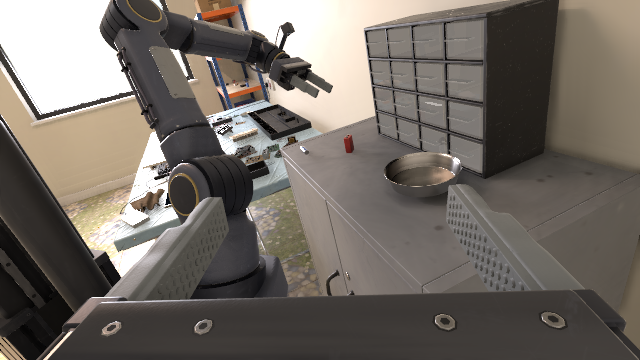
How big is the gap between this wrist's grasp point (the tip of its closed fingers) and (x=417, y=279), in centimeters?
34.0

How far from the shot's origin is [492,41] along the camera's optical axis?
53.0 cm

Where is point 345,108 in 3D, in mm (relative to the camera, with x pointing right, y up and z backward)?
(127, 356, -1611)

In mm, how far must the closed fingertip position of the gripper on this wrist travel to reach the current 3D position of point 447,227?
430

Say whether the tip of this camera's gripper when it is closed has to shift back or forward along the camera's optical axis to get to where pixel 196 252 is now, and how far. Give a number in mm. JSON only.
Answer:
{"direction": "back", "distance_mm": 32}

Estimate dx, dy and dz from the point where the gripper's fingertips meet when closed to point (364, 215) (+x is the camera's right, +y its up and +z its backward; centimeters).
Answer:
(7.8, -5.3, -45.5)

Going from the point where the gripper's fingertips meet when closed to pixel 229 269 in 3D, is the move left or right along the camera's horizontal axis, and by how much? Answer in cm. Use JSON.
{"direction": "left", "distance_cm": 15.2}

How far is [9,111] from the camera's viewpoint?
320.9 cm

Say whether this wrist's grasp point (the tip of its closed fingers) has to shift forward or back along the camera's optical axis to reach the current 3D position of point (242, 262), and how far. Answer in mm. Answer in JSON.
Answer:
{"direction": "forward", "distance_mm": 369}

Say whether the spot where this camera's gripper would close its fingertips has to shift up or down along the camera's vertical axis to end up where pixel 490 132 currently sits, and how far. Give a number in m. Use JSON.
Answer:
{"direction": "up", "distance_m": 0.102}

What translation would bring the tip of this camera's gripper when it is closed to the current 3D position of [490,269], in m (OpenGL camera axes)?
(0.052, -0.017, 0.051)

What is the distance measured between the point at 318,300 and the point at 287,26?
81.0 cm

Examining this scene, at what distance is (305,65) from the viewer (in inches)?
32.40

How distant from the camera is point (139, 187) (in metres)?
1.669

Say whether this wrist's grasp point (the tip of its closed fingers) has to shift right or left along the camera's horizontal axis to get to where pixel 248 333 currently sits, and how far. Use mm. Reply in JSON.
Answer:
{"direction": "left", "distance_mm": 22}

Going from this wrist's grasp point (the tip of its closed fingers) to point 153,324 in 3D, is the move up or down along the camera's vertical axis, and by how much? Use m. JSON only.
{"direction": "down", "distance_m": 0.017}

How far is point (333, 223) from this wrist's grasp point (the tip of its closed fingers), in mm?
606

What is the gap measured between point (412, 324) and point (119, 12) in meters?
0.668

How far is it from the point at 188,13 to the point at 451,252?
3903mm

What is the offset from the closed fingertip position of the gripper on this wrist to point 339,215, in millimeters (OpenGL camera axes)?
(35, -61, -528)
